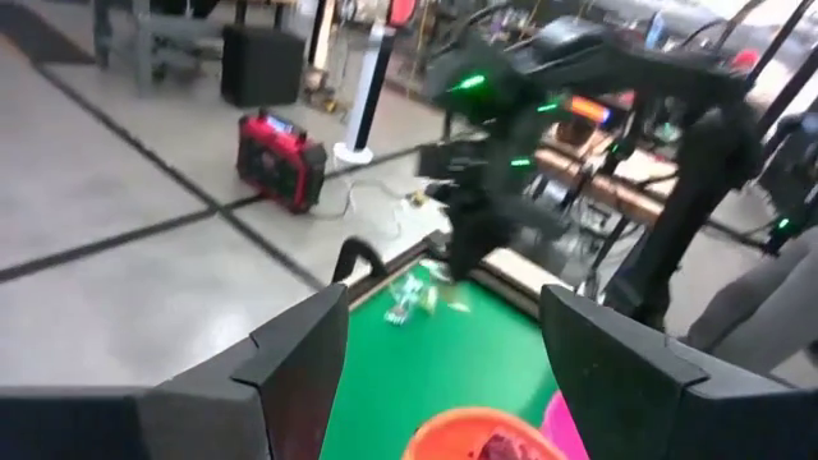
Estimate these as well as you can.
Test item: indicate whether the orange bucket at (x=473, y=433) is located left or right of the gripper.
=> Looks like right.
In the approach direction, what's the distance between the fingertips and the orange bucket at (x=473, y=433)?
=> Looks like 19.7 centimeters.
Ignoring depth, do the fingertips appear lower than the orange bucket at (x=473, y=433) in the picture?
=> No.
